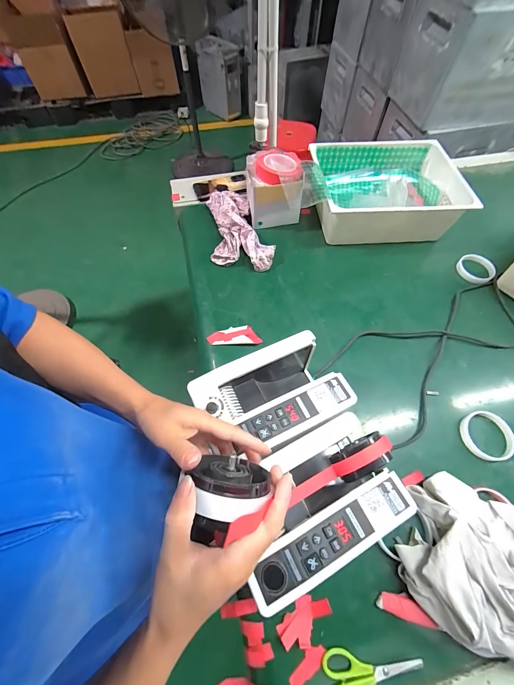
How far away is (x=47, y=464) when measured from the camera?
18.4 centimetres

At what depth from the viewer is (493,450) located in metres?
0.48

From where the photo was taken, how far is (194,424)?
269 mm

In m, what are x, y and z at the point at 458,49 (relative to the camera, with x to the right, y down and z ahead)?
(0.654, -0.948, 0.891)

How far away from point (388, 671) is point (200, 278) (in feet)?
2.35

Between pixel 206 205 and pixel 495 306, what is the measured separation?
767 millimetres

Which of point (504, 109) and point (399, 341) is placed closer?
point (399, 341)

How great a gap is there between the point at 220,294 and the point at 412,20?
1452mm

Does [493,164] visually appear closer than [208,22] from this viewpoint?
Yes

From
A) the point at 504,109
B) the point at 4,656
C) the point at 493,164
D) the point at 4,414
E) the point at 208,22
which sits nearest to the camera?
the point at 4,656

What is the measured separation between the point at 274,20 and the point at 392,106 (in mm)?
946

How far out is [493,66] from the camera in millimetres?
948

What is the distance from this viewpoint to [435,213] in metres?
0.64

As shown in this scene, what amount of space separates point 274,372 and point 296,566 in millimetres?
256

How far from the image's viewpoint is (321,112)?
1.68 metres

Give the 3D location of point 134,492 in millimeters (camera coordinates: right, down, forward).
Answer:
(-122, 149, 274)

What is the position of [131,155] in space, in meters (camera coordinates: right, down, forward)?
(-1.013, -1.505, 2.220)

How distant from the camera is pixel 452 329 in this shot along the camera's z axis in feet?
1.99

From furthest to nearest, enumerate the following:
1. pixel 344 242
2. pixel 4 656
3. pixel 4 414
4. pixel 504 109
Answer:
pixel 504 109 > pixel 344 242 > pixel 4 414 > pixel 4 656

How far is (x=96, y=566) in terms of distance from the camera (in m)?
0.20

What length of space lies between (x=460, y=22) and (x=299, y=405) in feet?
4.29

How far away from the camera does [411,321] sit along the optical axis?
0.61m

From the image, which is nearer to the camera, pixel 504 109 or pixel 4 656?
pixel 4 656
